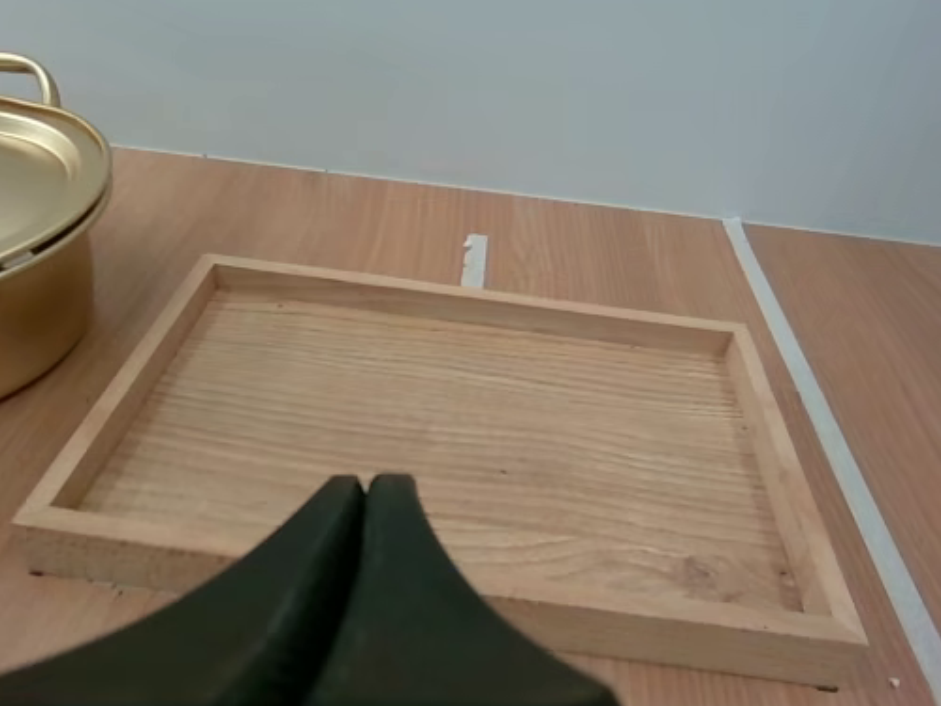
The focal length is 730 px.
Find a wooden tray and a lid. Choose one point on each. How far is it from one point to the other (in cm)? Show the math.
Wooden tray: at (601, 456), depth: about 28.7 cm
Lid: at (2, 170), depth: about 29.8 cm
Difference across the image: about 26.9 cm
Depth difference = 29.8 - 28.7 = 1.1 cm
Total distance = sqrt(difference across the image^2 + depth difference^2) = sqrt(26.9^2 + 1.1^2) = 26.9 cm
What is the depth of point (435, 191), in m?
0.476
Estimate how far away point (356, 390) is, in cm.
30.4
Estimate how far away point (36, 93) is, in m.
0.470
